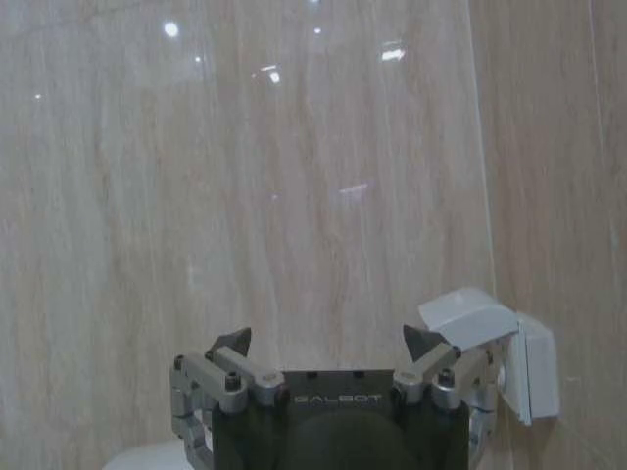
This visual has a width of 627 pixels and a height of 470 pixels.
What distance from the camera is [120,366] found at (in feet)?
1.664

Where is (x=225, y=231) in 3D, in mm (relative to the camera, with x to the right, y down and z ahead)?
(-141, -9, 487)

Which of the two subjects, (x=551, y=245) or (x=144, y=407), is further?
(x=144, y=407)

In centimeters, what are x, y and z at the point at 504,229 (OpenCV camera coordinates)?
(24.6, -0.9, 41.9)

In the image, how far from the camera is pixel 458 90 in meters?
0.452

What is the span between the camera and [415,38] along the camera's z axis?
1.501 ft

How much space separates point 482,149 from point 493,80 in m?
0.070

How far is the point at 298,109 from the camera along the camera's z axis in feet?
1.555

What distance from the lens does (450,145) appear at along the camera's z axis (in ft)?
1.486

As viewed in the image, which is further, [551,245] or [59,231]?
[59,231]

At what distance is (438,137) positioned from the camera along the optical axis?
45.5 centimetres

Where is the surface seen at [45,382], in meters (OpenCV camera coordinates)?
(-0.449, 0.178, 0.519)

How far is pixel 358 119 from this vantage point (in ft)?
1.530

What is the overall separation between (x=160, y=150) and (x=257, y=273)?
0.210 metres

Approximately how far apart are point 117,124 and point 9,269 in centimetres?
26.3

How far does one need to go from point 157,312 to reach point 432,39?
0.517 m

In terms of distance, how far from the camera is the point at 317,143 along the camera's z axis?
1.549 feet

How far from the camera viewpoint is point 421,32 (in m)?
0.457

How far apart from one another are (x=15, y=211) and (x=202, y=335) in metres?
0.354

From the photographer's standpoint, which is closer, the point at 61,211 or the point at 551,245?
the point at 551,245

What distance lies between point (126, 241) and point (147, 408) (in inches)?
8.02
